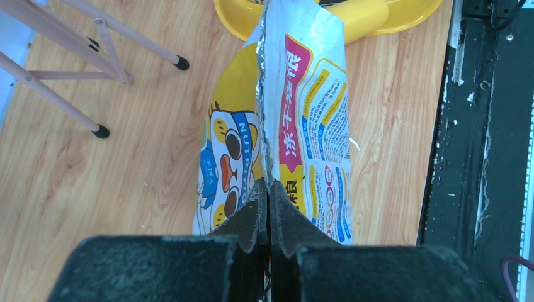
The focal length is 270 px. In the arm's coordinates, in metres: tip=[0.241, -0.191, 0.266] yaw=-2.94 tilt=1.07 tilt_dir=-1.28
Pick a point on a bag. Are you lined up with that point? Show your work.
Bag: pixel (302, 113)
Where the gripper would land if it went straight down: (297, 196)
Error right in the picture: about 0.017 m
Error up in the picture: about 0.059 m
Picture right, in the arm's axes = (cos(yaw), sin(yaw)) = (cos(-2.94), sin(-2.94)) = (-0.980, -0.200)
Picture up, in the arm's axes = (-sin(yaw), cos(yaw)) = (0.200, -0.980)
Move = error right * picture right + error up * picture up = 0.017 * (-0.980, -0.200) + 0.059 * (0.200, -0.980) = (-0.005, -0.061) m
Goal = tip + move = (0.241, -0.191) + (-0.005, -0.061) = (0.236, -0.252) m
Distance to move = sqrt((-0.005)^2 + (-0.061)^2) = 0.061 m
Lined up (within 0.02 m)? 0.061 >= 0.02, so no
